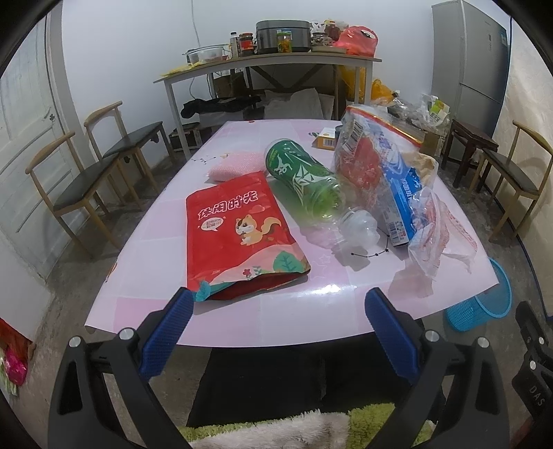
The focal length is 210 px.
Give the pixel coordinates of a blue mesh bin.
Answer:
(484, 304)

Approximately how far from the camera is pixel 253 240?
24.3 centimetres

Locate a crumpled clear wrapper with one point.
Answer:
(436, 228)

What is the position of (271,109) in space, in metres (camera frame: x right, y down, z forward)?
(-0.027, -0.817, 1.253)

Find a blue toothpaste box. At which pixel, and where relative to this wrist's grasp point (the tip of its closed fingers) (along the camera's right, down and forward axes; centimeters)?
(394, 183), offset (13.6, -9.0, 8.1)

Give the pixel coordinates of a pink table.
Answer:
(156, 301)

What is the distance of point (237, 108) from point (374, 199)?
3.970 ft

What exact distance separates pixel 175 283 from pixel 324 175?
227 millimetres

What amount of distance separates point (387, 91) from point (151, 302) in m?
2.203

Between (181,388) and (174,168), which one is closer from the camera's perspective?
(181,388)

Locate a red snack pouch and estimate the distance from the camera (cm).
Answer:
[238,235], 25.1 cm

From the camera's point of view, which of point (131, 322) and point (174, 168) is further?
point (174, 168)

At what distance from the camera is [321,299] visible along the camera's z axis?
20.7 cm

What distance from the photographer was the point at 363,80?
4.419 ft

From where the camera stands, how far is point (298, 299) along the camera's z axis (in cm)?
21.0

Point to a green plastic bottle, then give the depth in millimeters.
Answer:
[304,180], 267 millimeters

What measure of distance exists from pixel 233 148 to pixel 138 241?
32.9 centimetres

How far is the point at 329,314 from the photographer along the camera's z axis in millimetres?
195

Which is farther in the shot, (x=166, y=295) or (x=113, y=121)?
(x=113, y=121)

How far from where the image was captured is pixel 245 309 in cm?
20.6

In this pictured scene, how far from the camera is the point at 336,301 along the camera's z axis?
0.671ft

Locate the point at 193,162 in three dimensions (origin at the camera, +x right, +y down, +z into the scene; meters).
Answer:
(-0.200, -0.169, 0.469)

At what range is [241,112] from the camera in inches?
45.41
